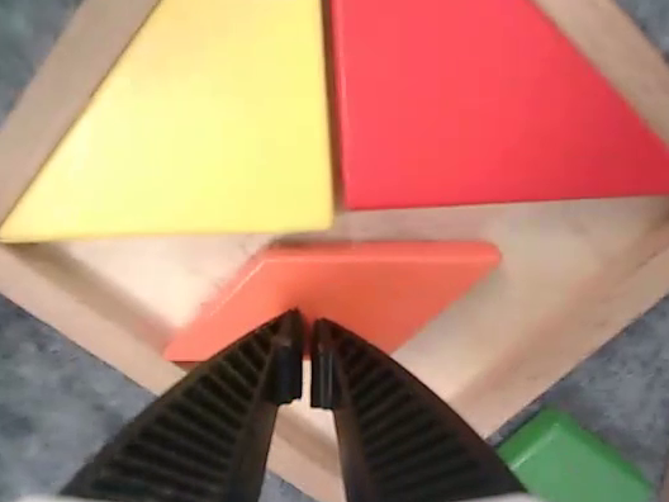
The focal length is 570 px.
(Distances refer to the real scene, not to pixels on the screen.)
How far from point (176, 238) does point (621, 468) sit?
12.0 cm

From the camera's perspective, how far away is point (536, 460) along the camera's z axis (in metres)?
0.143

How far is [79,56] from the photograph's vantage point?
0.354 feet

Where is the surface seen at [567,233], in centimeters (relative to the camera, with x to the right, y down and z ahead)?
(5.0, -0.4, 12.4)

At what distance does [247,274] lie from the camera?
4.85 inches

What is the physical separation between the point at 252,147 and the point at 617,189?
71 mm

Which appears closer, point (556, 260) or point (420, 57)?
point (420, 57)

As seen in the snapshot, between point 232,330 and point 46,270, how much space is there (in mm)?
42

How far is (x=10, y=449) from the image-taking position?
15.4 centimetres

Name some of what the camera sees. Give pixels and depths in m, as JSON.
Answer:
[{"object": "tray", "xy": [47, 297], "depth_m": 0.124}, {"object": "red triangle", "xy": [477, 102], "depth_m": 0.106}, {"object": "yellow triangle", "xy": [204, 126], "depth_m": 0.109}]

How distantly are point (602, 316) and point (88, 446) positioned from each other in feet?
0.429

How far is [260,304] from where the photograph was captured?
12.6cm

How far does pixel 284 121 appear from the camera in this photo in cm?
10.8

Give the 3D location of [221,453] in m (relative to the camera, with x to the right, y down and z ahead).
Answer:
(-0.017, 0.030, 0.088)

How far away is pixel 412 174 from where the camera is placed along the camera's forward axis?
4.38 inches

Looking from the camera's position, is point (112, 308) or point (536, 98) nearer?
point (536, 98)

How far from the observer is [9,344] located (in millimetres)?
141
